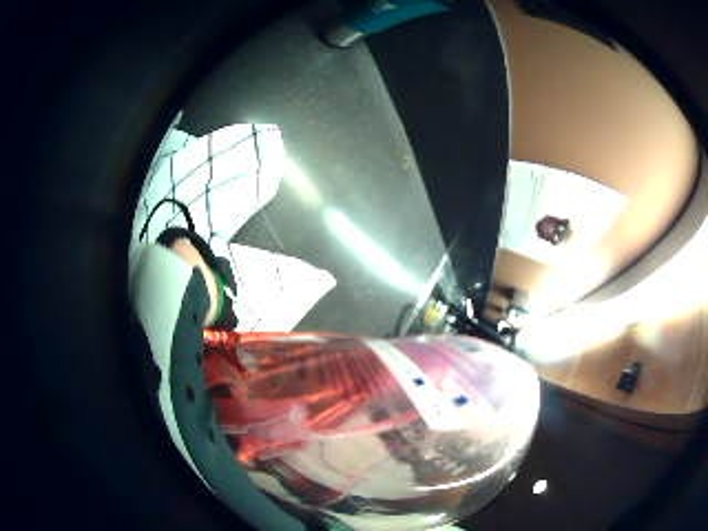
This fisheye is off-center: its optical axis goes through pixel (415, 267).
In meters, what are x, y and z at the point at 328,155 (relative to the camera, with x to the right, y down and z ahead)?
(-0.130, -0.168, 0.218)

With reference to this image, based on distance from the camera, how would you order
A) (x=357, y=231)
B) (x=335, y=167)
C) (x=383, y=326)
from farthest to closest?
(x=383, y=326), (x=357, y=231), (x=335, y=167)

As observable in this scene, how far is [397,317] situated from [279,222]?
441 mm

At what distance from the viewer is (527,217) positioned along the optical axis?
0.407m

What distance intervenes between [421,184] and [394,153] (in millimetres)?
126

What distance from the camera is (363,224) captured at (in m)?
0.331

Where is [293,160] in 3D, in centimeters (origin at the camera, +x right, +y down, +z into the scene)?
(-16.6, -14.6, 18.1)

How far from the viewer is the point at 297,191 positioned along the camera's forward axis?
0.205 metres

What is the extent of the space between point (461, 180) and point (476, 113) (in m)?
0.164

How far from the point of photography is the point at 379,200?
344mm

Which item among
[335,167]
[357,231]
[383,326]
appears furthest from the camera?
[383,326]

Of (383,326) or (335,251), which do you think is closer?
(335,251)

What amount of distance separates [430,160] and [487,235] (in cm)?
25.2

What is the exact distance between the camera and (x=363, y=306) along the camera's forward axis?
40.7 cm

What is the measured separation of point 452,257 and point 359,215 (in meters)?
0.417

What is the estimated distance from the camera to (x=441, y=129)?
27.7 cm

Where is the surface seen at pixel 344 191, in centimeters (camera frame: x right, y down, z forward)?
(-11.7, -12.6, 26.8)

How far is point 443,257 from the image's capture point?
661 millimetres

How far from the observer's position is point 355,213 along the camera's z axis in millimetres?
305

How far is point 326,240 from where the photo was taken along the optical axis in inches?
10.72

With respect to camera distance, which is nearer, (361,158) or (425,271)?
(361,158)

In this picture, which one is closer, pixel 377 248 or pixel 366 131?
pixel 366 131

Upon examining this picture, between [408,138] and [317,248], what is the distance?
0.296 metres
